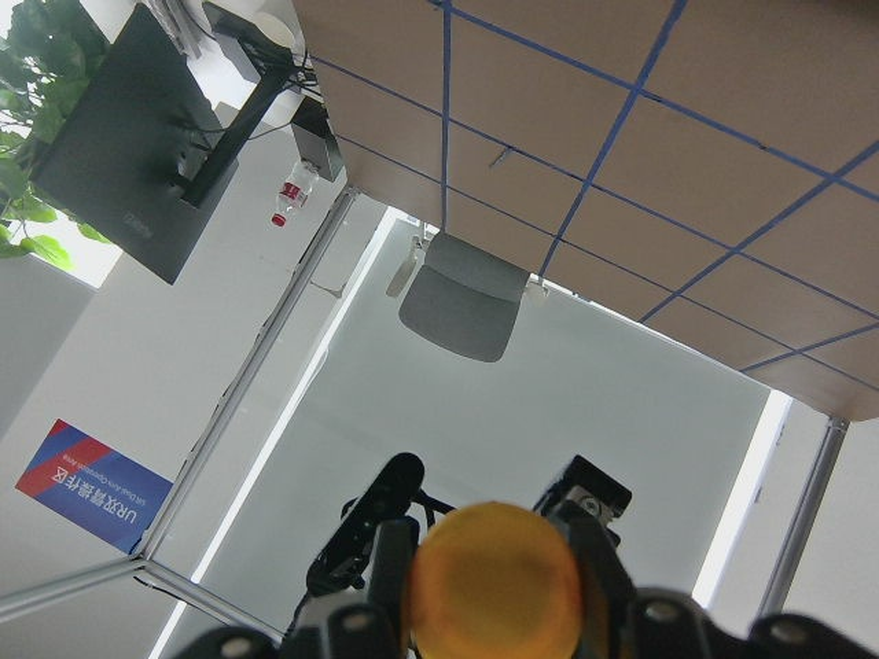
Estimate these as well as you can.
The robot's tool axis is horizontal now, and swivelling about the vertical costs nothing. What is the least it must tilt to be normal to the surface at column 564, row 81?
90 deg.

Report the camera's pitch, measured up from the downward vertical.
79 deg.

